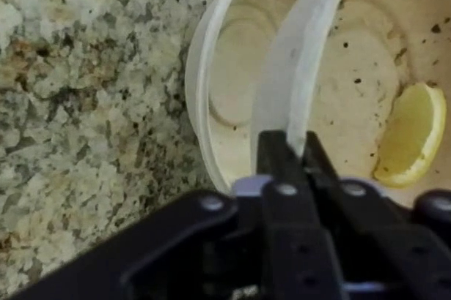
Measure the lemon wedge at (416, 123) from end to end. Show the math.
Physical size ≈ 5.5 cm
Endpoints: (395, 186), (429, 86)
Size in the image = √((429 - 395)² + (186 - 86)²) = 106 px
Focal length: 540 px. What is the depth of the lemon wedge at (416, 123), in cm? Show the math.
Distance from the camera = focal length · physical size / size in the image = 540 · 5.5 / 106 = 28.0 cm
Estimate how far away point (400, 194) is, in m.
0.29
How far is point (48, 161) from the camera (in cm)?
31.7
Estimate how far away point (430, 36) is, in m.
0.28
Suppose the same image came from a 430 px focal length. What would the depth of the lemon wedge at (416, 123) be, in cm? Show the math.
Distance from the camera = focal length · physical size / size in the image = 430 · 5.5 / 106 = 22.3 cm
